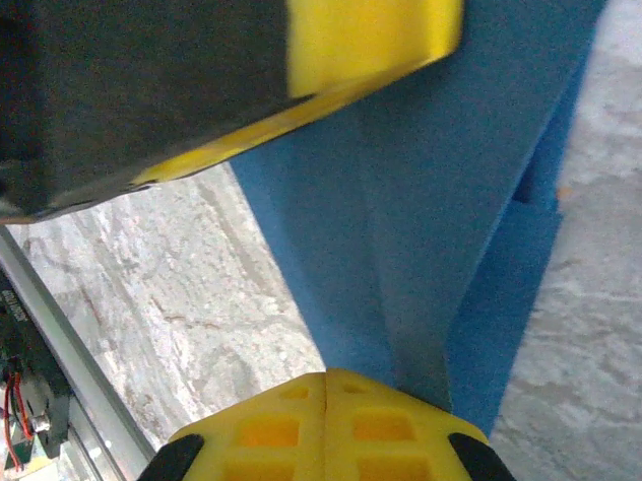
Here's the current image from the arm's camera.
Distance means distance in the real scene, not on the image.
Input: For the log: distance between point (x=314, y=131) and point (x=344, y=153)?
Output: 1.0 centimeters.
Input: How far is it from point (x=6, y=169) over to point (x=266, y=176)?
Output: 6.2 centimeters.
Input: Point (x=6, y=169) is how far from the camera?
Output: 5.3 centimeters.
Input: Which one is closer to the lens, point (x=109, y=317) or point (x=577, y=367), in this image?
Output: Point (x=577, y=367).
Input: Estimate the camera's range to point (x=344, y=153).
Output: 8.9 centimeters.
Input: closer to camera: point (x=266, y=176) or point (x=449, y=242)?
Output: Point (x=449, y=242).
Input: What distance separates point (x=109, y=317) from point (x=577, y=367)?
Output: 20.1 centimeters.
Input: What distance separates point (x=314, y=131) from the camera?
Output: 9.4 centimeters.
